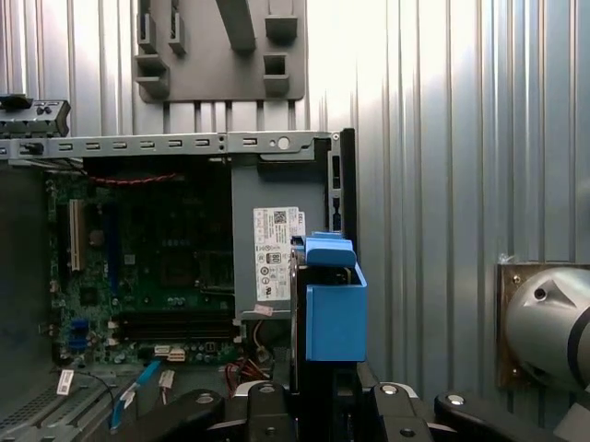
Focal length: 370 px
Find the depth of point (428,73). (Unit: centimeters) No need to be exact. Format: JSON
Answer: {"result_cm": 46}
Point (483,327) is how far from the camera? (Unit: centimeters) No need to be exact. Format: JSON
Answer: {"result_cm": 46}
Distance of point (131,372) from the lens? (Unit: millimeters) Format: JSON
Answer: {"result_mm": 449}
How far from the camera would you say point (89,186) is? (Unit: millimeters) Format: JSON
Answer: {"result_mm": 440}
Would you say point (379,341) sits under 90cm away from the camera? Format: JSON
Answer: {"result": true}
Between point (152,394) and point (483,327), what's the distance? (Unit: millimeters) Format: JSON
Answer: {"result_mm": 430}
